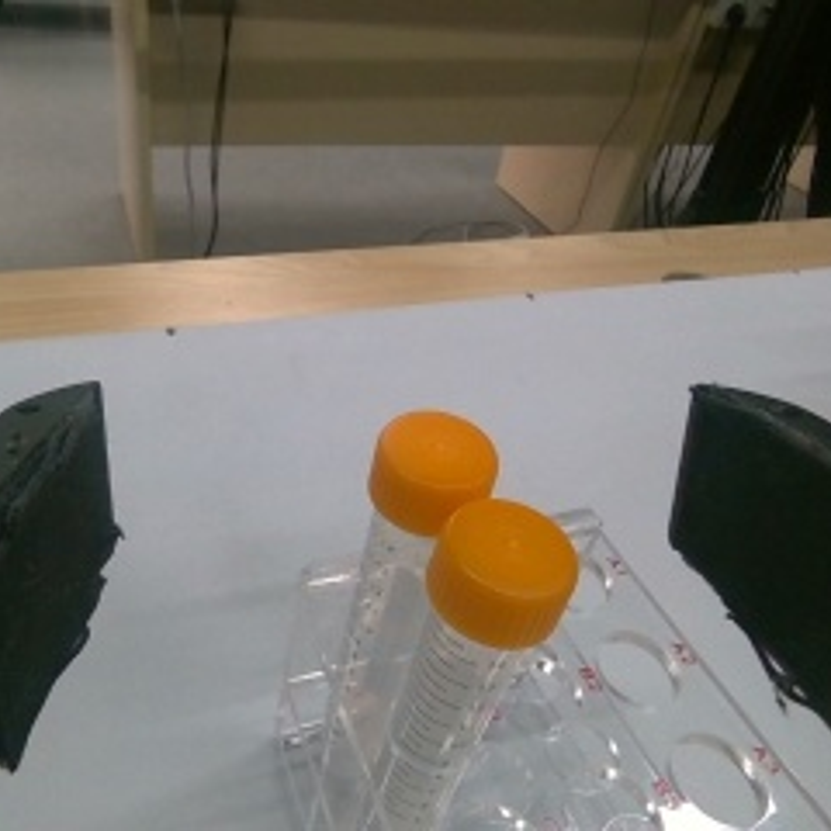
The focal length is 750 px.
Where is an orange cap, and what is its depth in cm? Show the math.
Pixel: (434, 465)
Opposite edges: (383, 515), (474, 424)
Size in the image = sqrt((474 - 383)^2 + (515 - 424)^2) = 129 px
True size ≈ 2.3 cm
Distance = focal length * true size / size in the image = 750 * 2.3 / 129 = 13.4 cm
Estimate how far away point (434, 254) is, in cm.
49.1
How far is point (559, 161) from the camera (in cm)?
195.9
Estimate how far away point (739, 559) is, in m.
0.094
